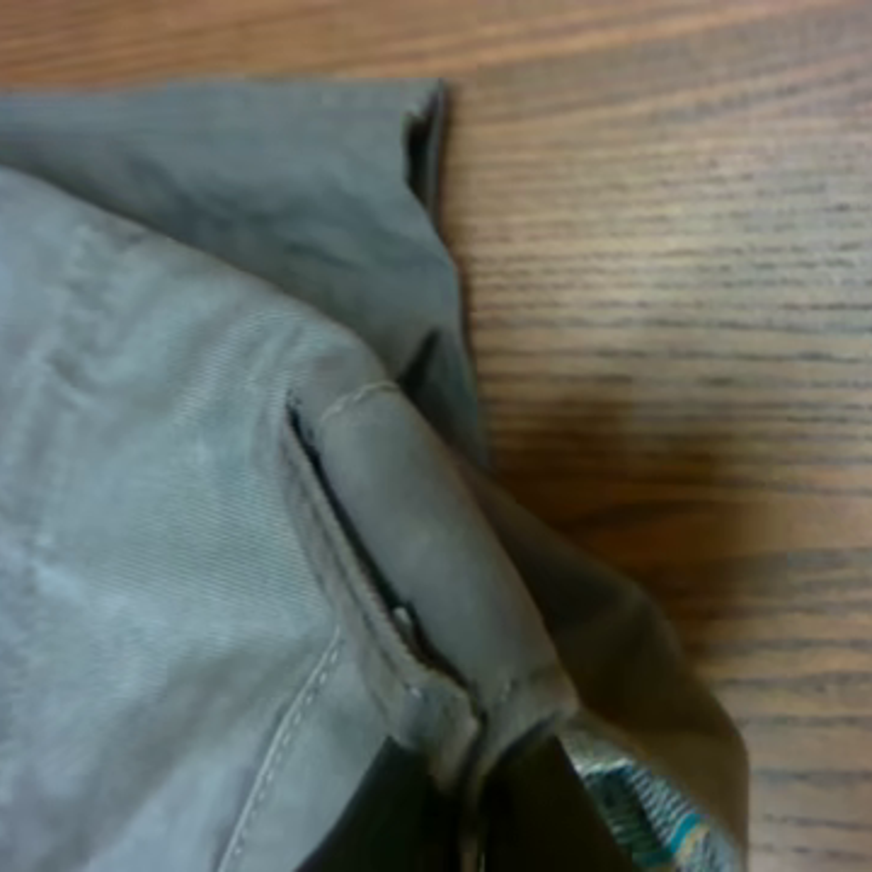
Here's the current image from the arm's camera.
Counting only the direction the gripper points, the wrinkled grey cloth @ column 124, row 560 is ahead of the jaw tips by 3.0 inches.
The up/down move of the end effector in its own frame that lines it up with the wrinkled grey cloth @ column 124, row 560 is 1.1 inches down.
